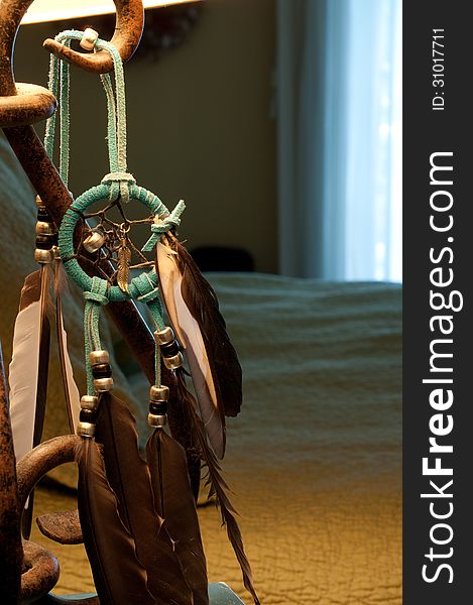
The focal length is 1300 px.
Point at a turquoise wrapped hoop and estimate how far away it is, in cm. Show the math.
Pixel: (71, 228)
Opposite edges: (109, 184), (110, 301)
Apparent size = √((110 − 109)² + (301 − 184)²) = 117 px
Real size ≈ 5.5 cm
Depth = focal length × real size ÷ apparent size = 1300 × 5.5 ÷ 117 = 61.1 cm
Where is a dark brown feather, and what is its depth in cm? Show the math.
Pixel: (27, 297)
Opposite edges: (27, 537), (43, 265)
Apparent size = √((43 − 27)² + (537 − 265)²) = 272 px
Real size ≈ 13.5 cm
Depth = focal length × real size ÷ apparent size = 1300 × 13.5 ÷ 272 = 64.5 cm
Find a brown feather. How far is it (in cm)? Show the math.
Pixel: (37, 358)
Opposite edges: (23, 535), (35, 271)
Apparent size = √((35 − 23)² + (535 − 271)²) = 264 px
Real size ≈ 13.2 cm
Depth = focal length × real size ÷ apparent size = 1300 × 13.2 ÷ 264 = 65.0 cm
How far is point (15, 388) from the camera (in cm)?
65.1
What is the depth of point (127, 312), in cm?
64.6
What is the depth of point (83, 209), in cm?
60.3
